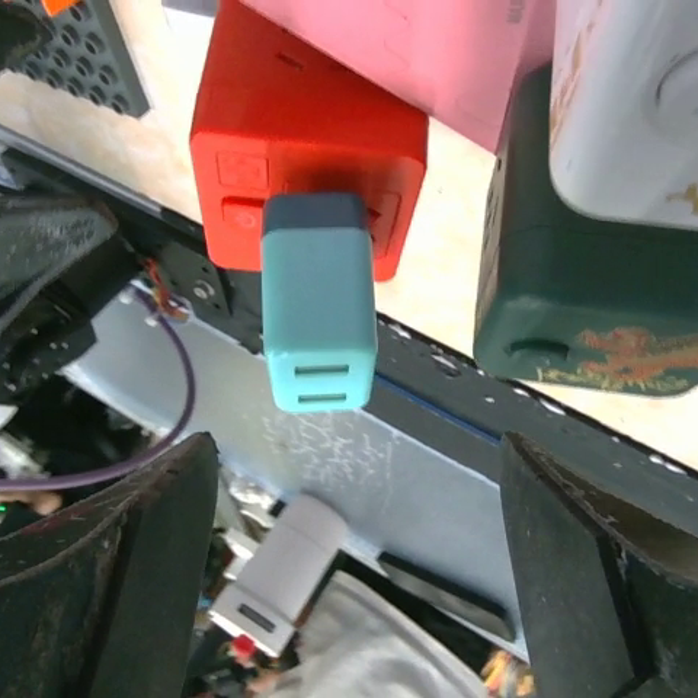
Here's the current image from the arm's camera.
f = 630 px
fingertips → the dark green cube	0.067 metres
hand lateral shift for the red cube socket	Left by 0.014 metres
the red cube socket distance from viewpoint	0.149 metres
